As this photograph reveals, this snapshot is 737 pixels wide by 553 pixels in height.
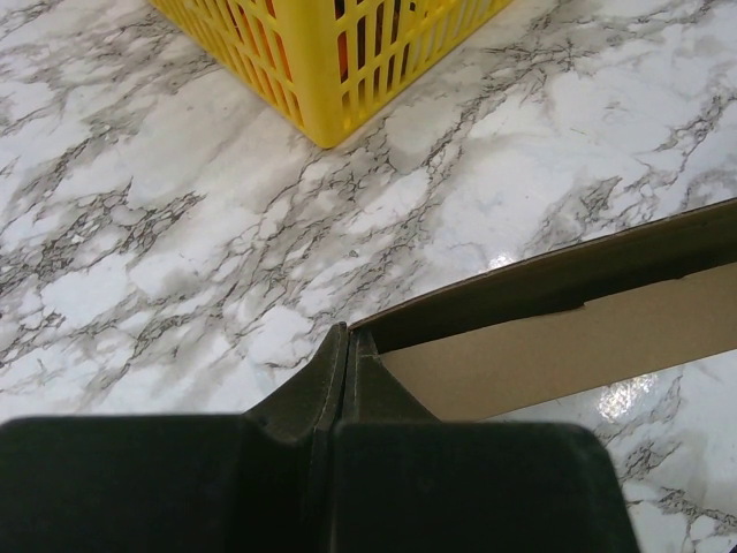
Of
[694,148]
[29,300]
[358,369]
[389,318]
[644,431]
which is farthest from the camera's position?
[694,148]

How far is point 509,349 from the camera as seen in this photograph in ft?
0.513

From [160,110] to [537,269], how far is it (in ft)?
1.079

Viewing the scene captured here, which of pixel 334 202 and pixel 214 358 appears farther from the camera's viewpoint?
pixel 334 202

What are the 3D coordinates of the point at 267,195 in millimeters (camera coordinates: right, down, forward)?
(-75, -63, 327)

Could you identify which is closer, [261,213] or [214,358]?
[214,358]

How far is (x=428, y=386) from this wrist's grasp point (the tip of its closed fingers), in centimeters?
3.2

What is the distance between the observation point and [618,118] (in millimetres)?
354

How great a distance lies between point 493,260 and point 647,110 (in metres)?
0.190

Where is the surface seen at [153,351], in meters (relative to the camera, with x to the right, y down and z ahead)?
(-0.140, 0.045, 0.287)

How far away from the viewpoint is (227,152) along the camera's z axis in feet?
1.112

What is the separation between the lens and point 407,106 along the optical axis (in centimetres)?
35.5

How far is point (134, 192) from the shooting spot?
0.326 metres

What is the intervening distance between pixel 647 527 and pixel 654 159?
0.256m

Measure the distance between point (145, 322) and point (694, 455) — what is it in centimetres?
35.3

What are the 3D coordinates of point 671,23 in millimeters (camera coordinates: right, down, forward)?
(262, -225, 389)

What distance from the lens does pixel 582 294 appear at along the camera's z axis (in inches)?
6.14

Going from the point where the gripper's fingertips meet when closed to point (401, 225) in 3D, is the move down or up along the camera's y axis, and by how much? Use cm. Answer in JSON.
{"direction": "up", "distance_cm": 5.9}

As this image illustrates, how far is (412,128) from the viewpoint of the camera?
1.142 ft

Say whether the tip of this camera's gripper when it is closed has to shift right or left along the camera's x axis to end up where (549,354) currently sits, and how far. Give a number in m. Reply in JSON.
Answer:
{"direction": "right", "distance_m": 0.068}

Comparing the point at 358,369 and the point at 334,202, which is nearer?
the point at 358,369

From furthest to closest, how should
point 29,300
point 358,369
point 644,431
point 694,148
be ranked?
point 694,148 → point 29,300 → point 644,431 → point 358,369

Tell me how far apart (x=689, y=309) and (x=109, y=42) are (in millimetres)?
450

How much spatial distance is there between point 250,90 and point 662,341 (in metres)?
0.333

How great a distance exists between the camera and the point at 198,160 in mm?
336

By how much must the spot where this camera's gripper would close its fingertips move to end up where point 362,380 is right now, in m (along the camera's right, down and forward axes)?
(0.004, 0.003, -0.052)

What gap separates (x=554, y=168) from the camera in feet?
1.106
